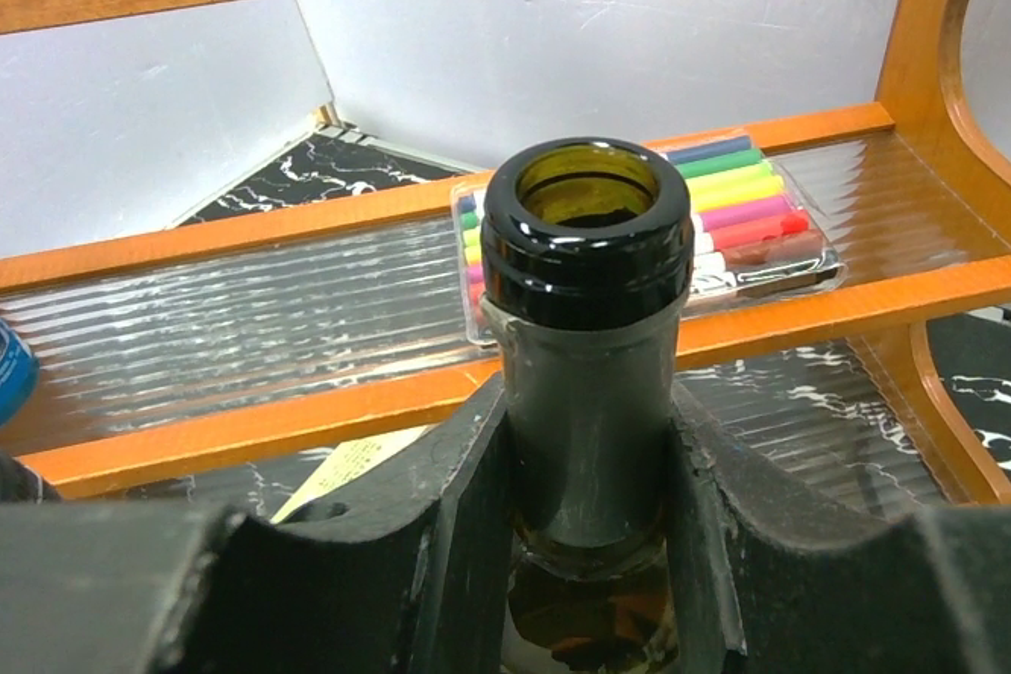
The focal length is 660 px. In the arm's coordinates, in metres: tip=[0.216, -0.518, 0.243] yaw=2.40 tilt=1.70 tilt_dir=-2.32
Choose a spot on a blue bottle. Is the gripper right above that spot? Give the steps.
Blue bottle: pixel (0, 355)
Going straight down, the gripper lands at: (601, 522)
Offset right in the image ≈ -0.226 m
Offset up in the image ≈ 0.070 m
Image right, in the arm's axes = (cos(yaw), sin(yaw)) = (cos(2.40), sin(2.40)) = (-0.737, 0.675)
Image up, in the arm's axes = (-sin(yaw), cos(yaw)) = (-0.675, -0.737)
Move = offset right * image right + offset up * image up = -0.226 * (-0.737, 0.675) + 0.070 * (-0.675, -0.737) = (0.119, -0.204) m
Goal = tip + move = (0.216, -0.518) + (0.119, -0.204) = (0.335, -0.722) m
Length of the move = sqrt(0.119^2 + (-0.204)^2) = 0.236 m
Lined up (within 0.02 m)? 0.236 >= 0.02, so no
